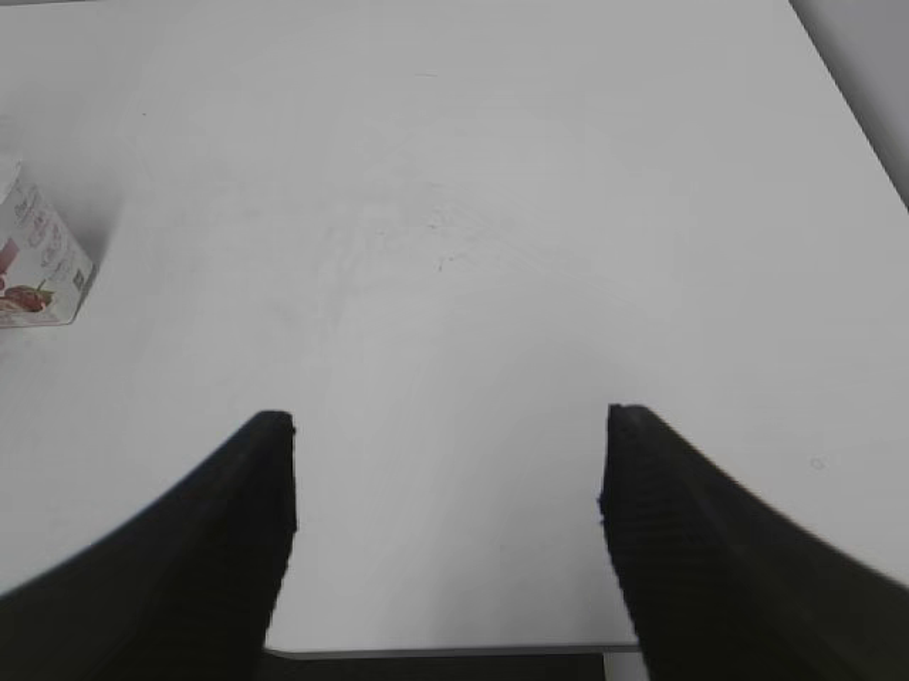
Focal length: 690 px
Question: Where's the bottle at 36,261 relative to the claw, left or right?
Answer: left

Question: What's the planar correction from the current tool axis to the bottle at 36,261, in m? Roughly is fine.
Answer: left by 0.23 m / down by 0.07 m

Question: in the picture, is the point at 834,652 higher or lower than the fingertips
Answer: lower

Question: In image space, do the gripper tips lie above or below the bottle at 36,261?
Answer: below

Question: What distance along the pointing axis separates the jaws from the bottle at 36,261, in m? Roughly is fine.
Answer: 0.29 m

